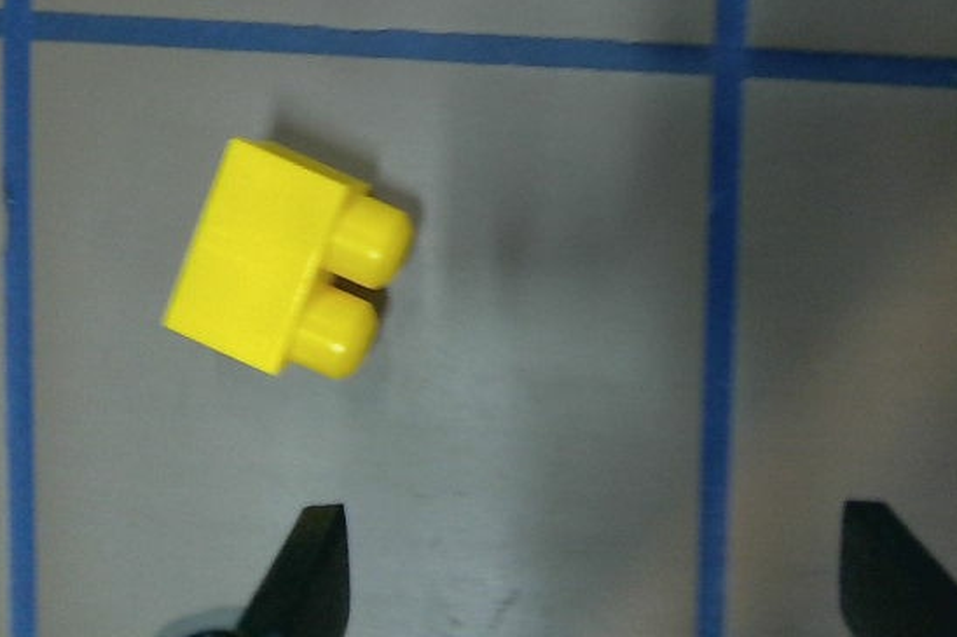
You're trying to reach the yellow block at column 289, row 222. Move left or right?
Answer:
Left.
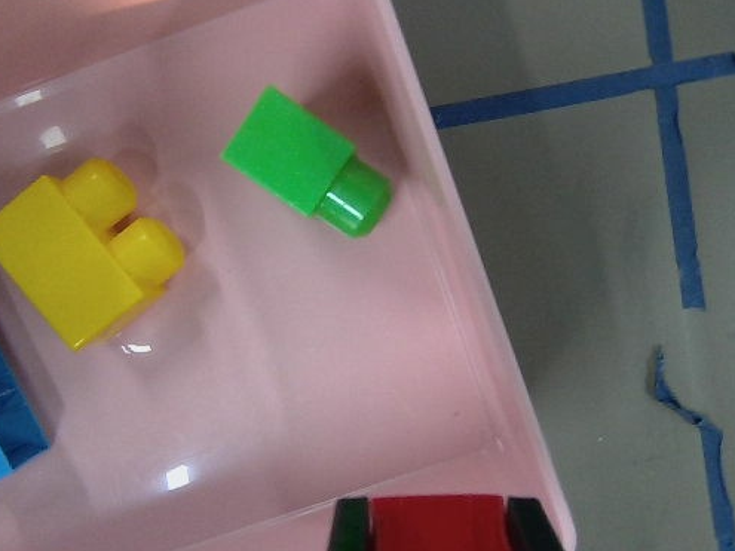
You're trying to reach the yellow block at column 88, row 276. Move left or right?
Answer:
Left.
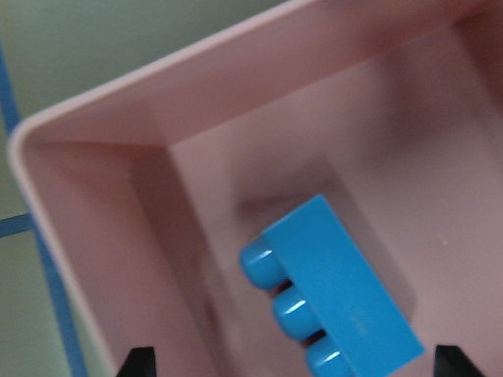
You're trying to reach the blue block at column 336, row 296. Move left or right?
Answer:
Right.
